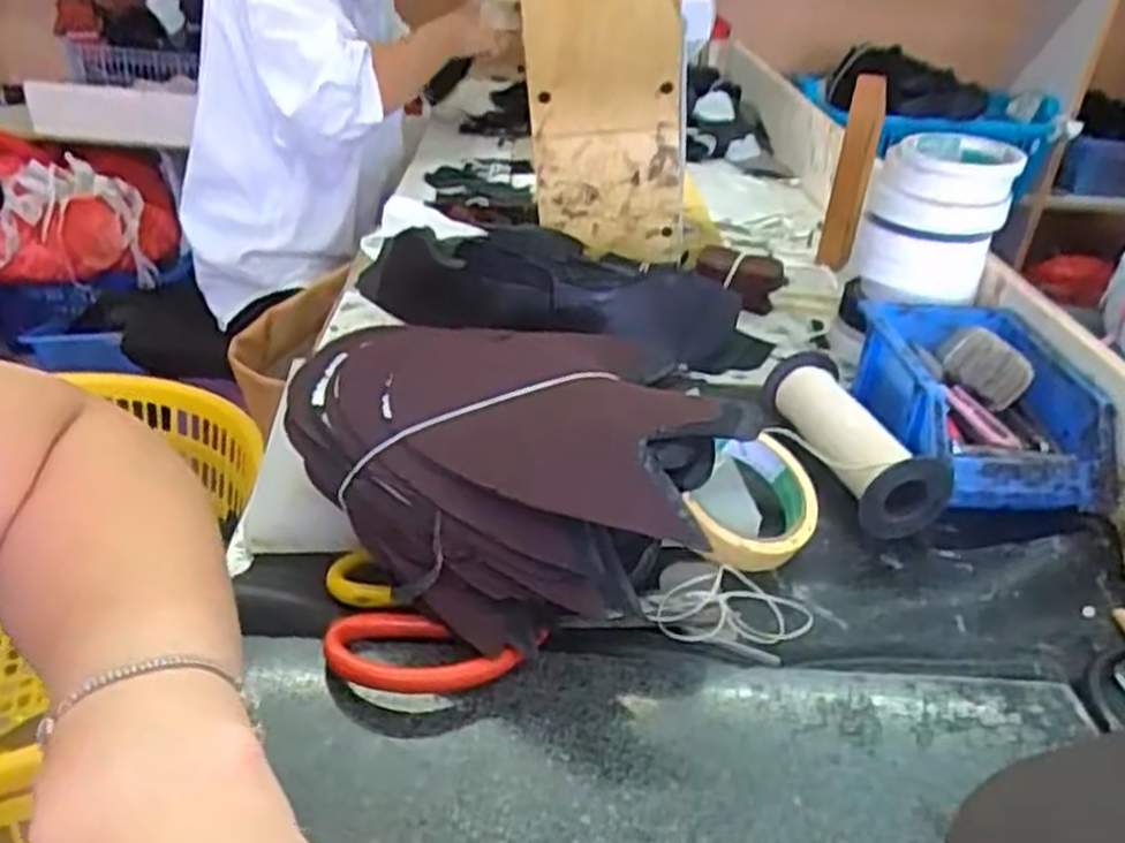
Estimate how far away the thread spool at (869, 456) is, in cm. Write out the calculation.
Edge pixels: (768, 375), (933, 522)
True size ≈ 14.6 cm
Size in the image = √((933 - 768)² + (522 - 375)²) = 221 px
Focal length ≈ 880 px
Distance = focal length × true size / size in the image = 880 × 14.6 / 221 = 58.1 cm
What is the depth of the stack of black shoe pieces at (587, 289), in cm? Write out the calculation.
Edge pixels: (359, 276), (771, 344)
True size ≈ 34.3 cm
Size in the image = √((771 - 359)² + (344 - 276)²) = 418 px
Distance = focal length × true size / size in the image = 880 × 34.3 / 418 = 72.2 cm
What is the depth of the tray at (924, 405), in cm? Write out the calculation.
Edge pixels: (855, 396), (1108, 398)
True size ≈ 17.6 cm
Size in the image = √((1108 - 855)² + (398 - 396)²) = 253 px
Distance = focal length × true size / size in the image = 880 × 17.6 / 253 = 61.2 cm
